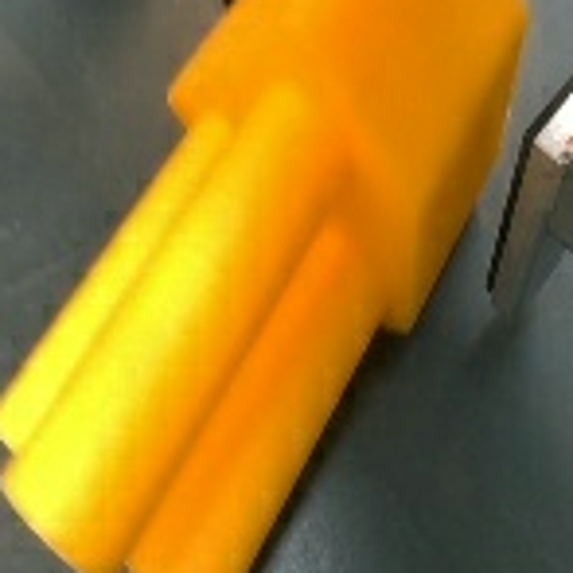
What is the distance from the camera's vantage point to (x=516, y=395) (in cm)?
13.1

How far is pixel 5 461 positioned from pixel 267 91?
8.6cm

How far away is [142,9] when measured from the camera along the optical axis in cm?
18.4

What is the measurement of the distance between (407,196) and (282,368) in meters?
0.032

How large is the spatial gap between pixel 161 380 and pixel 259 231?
0.021 m

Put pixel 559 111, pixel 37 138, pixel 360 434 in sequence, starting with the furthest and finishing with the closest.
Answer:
1. pixel 37 138
2. pixel 360 434
3. pixel 559 111

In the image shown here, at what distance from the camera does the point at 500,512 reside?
122mm

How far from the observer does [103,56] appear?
0.178 metres

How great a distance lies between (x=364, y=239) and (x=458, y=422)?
1.65 inches

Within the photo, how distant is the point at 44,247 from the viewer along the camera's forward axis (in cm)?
15.6

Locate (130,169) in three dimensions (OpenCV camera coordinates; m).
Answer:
(-0.040, -0.023, 0.162)

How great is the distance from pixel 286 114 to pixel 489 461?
72mm

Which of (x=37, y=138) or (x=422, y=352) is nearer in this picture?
(x=422, y=352)

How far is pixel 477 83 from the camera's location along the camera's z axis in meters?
0.102

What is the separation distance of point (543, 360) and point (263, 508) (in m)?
0.068

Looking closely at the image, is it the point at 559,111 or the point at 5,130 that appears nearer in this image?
the point at 559,111

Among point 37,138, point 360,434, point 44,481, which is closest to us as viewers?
point 44,481

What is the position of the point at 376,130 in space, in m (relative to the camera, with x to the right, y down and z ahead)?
(0.014, -0.018, 0.093)

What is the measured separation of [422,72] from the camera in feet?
0.316

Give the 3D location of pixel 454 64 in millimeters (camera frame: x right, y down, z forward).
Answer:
(28, -28, 99)

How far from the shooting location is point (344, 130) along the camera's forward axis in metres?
0.093

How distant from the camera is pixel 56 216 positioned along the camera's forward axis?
0.159m

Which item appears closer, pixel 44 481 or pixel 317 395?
pixel 44 481
